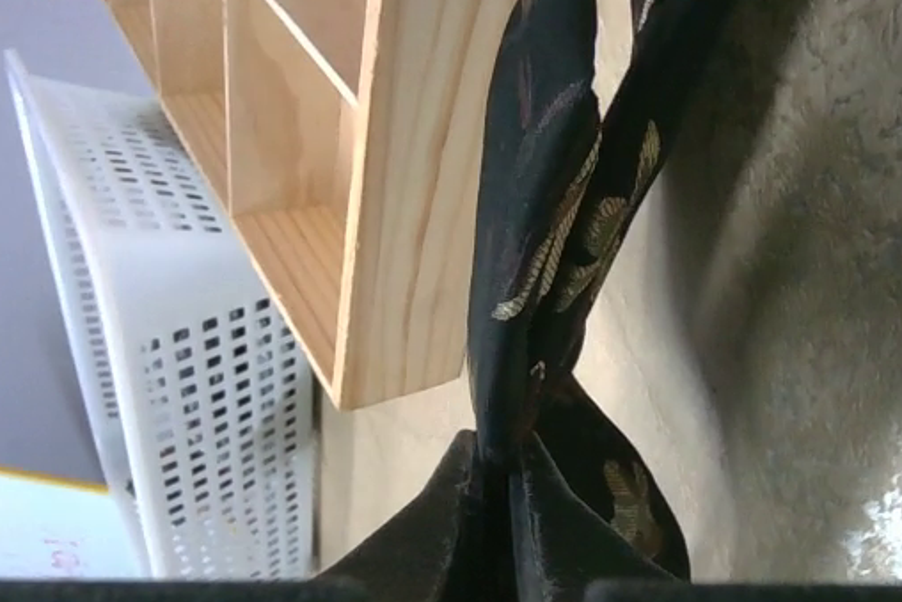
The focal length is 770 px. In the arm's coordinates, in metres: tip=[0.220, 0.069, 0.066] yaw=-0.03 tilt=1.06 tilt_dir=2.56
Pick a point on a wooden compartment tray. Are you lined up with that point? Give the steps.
Wooden compartment tray: pixel (311, 36)
Going straight down, the gripper lands at: (602, 414)
Error right in the image ≈ -0.112 m
Error up in the image ≈ 0.073 m
Image right, in the arm's axes = (cos(yaw), sin(yaw)) = (cos(-0.03), sin(-0.03)) = (1.000, -0.030)
Image up, in the arm's axes = (-sin(yaw), cos(yaw)) = (0.030, 1.000)
Move = error right * image right + error up * image up = -0.112 * (1.000, -0.030) + 0.073 * (0.030, 1.000) = (-0.110, 0.076) m
New position = tip + move = (0.220, 0.069) + (-0.110, 0.076) = (0.110, 0.145) m
Length of the move = sqrt((-0.110)^2 + 0.076^2) = 0.134 m
Lined up (within 0.02 m)? 0.134 >= 0.02, so no
